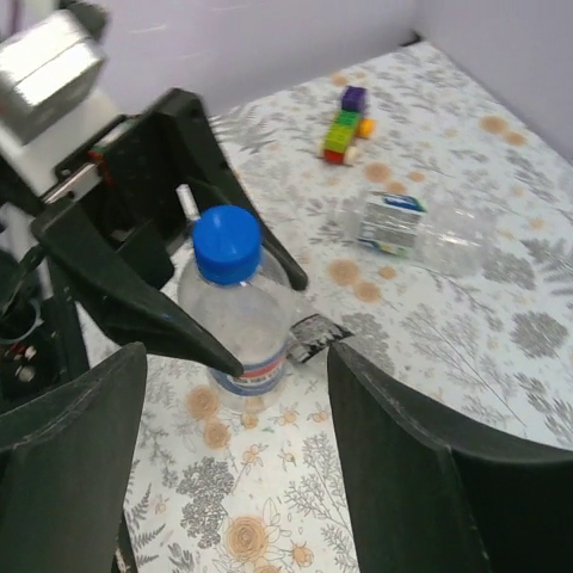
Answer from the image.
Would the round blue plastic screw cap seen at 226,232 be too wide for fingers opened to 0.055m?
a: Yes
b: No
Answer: b
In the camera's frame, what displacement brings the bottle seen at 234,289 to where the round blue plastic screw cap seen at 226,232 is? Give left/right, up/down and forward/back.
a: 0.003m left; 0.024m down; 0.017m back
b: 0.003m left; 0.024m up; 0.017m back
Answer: b
